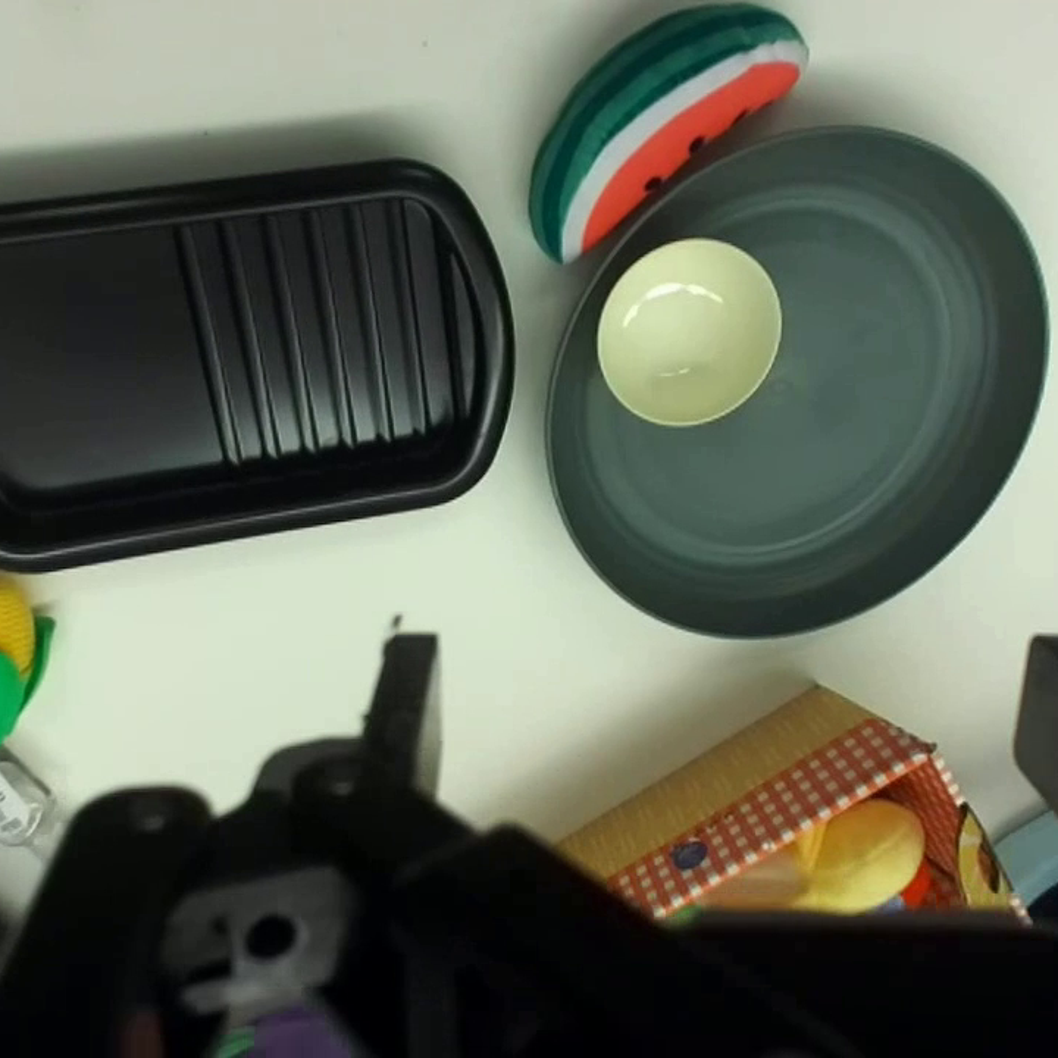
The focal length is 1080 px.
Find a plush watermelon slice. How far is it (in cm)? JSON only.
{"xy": [711, 60], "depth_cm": 41.2}
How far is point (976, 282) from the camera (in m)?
0.493
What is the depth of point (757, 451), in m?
0.538
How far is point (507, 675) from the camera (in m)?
0.583
